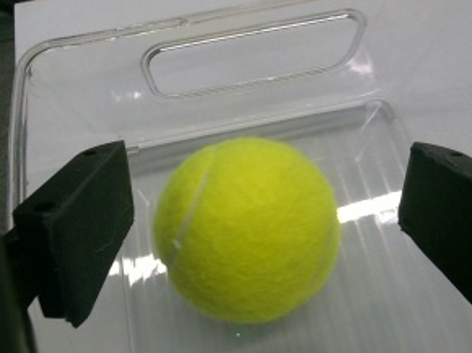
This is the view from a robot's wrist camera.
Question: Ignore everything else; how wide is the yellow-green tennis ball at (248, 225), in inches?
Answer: 2.4

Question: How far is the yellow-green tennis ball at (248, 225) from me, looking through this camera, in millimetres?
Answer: 101

